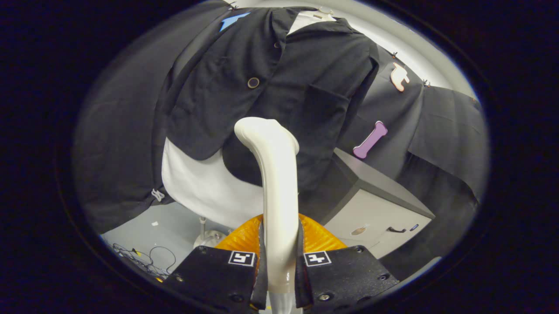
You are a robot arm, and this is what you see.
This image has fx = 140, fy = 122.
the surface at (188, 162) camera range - 0.239 m
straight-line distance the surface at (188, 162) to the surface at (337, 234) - 0.343 m
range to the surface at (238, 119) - 0.213 m
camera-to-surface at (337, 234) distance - 0.243 m
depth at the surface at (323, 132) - 0.243 m
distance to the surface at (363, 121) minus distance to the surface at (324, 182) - 0.416 m
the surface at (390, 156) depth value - 0.784 m
